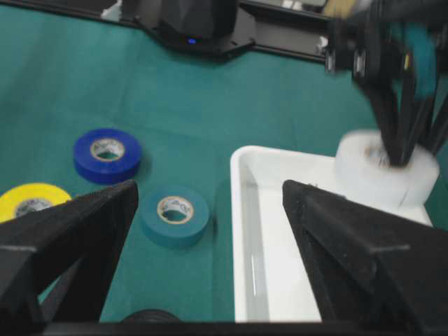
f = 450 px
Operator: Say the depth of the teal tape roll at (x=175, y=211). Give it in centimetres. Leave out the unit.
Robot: 47.6
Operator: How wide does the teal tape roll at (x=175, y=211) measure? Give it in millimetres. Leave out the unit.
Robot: 67
